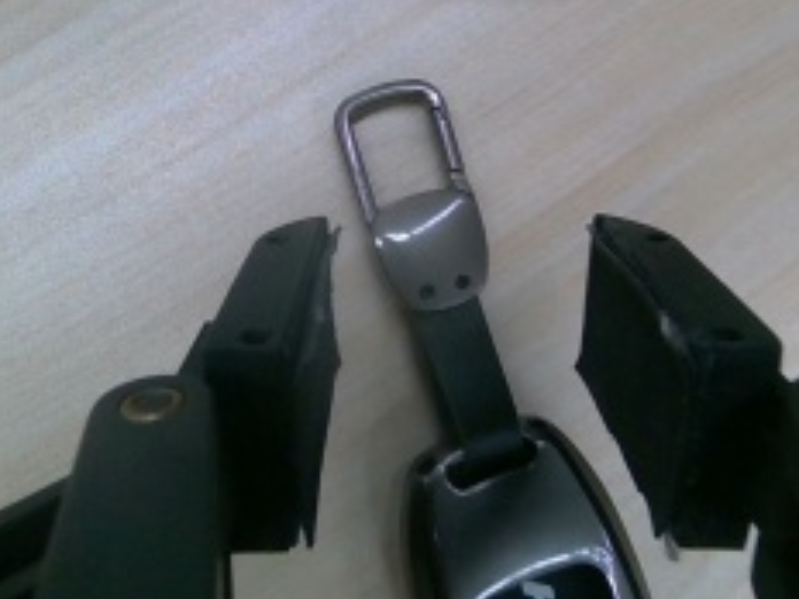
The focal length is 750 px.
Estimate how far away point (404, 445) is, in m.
0.142
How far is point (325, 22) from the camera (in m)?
0.143
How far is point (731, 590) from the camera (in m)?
0.152
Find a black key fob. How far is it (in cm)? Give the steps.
Location: (525, 566)
Edges: (408, 531), (621, 531)
Size in the image = 621 - 408 = 213 px
Actual size ~ 3.7 cm
Depth = focal length * actual size / size in the image = 750 * 3.7 / 213 = 13.0 cm
